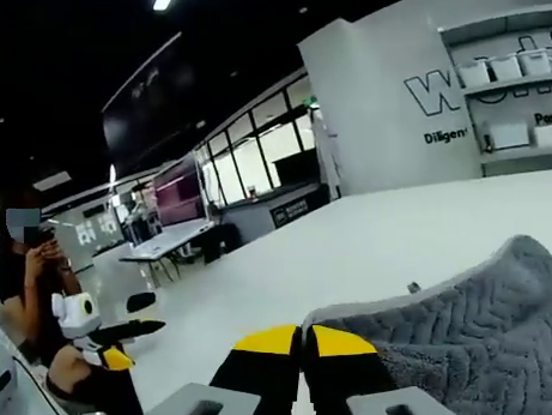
How far from the camera would you say the point at [320, 47] is? Round it. Answer in a sentence.
In this image, the depth of the point at [320, 47] is roughly 2.6 meters.

Which object, the table at pixel [416, 235] or the point at [479, 169], has more distance to the camera? Answer in a sentence.
Between the table at pixel [416, 235] and the point at [479, 169], the one lying at greater depth is the point at [479, 169].

How much distance separates the camera from the point at [252, 136]? Round it. Answer in a sentence.
The estimated depth of the point at [252, 136] from the camera is 5.0 meters.

camera to the point at [423, 224] distance pls
Round it. Tell me briefly.
The point at [423, 224] sits 0.6 meters from the camera.

Looking at this photo, is the point at [299, 127] or the point at [228, 300] farther from where the picture was taken? Answer in a sentence.
Of the pair the point at [299, 127] and the point at [228, 300], the one farther out is the point at [299, 127].

What is the depth value of the point at [290, 254]? Round it. Tell me briefly.
The scene depth at the point at [290, 254] is 0.7 meters.

Any idea how far the point at [290, 254] is from the table at pixel [416, 235]? Round it. Answer in a sentence.
The direct distance between the point at [290, 254] and the table at pixel [416, 235] works out to 0.3 meters.

Report the point-to-point distance between the point at [320, 47] and the point at [252, 136]. Round it. Answer in a sentence.
The direct distance between the point at [320, 47] and the point at [252, 136] works out to 2.6 meters.

